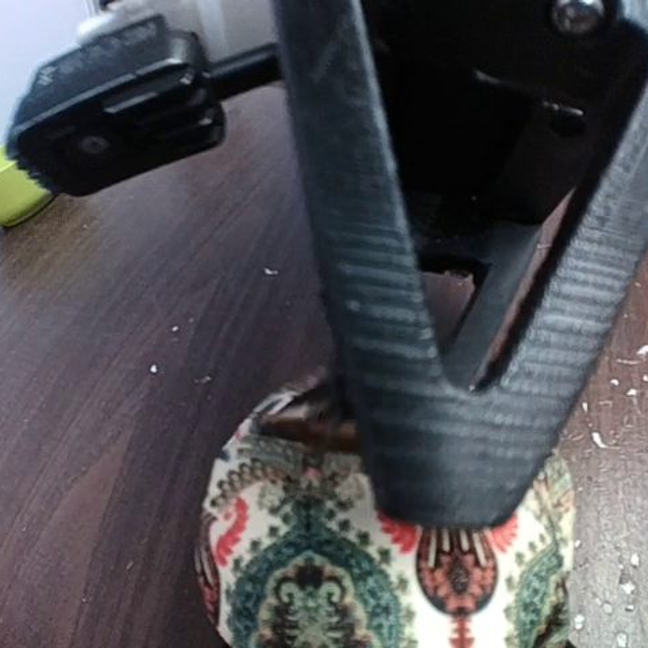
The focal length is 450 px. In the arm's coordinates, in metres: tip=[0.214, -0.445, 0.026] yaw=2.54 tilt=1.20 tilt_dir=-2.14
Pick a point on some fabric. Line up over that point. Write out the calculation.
Fabric: at (303, 567)
Going straight down, the gripper lands at: (398, 573)
Offset right in the image ≈ -0.009 m
Offset up in the image ≈ -0.011 m
Image right, in the arm's axes = (cos(yaw), sin(yaw)) = (cos(2.54), sin(2.54)) = (-0.824, 0.566)
Image up, in the arm's axes = (-sin(yaw), cos(yaw)) = (-0.566, -0.824)
Move = offset right × image right + offset up × image up = -0.009 × (-0.824, 0.566) + (-0.011) × (-0.566, -0.824) = (0.014, 0.004) m
Goal = tip + move = (0.214, -0.445) + (0.014, 0.004) = (0.228, -0.441) m
Distance to move = √(0.014² + 0.004²) = 0.015 m
Lined up already (within 0.02 m)? 0.015 < 0.02, so yes
